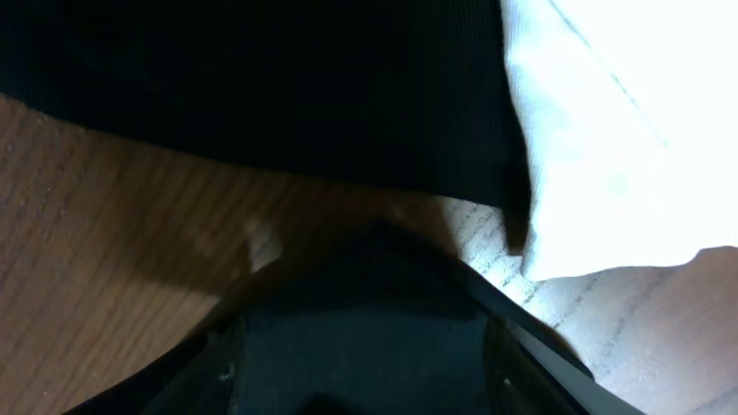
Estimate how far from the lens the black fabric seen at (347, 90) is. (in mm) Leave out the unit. 80
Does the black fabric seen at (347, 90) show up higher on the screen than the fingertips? yes
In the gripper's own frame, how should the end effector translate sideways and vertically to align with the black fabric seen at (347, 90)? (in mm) left 4, up 60
